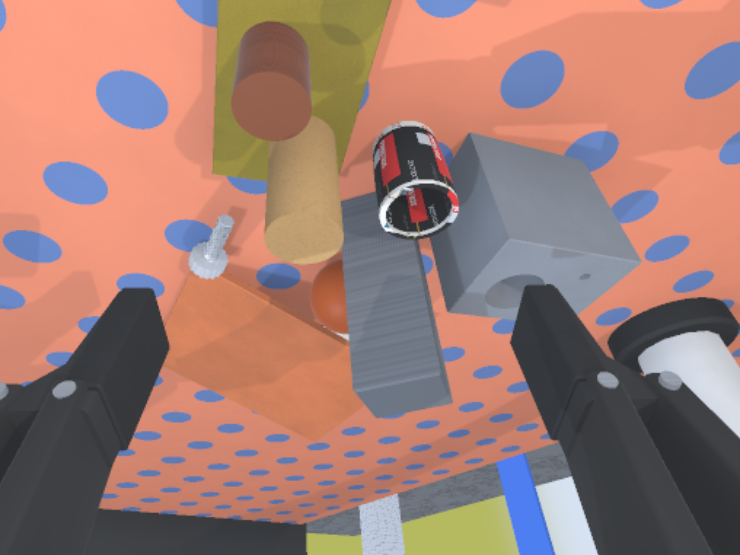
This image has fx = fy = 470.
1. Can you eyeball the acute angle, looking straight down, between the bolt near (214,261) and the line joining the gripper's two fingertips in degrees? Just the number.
63
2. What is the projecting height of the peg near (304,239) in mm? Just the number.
54
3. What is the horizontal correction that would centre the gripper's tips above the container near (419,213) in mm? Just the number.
36
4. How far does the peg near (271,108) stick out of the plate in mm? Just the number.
32
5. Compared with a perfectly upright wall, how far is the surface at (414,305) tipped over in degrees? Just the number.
0
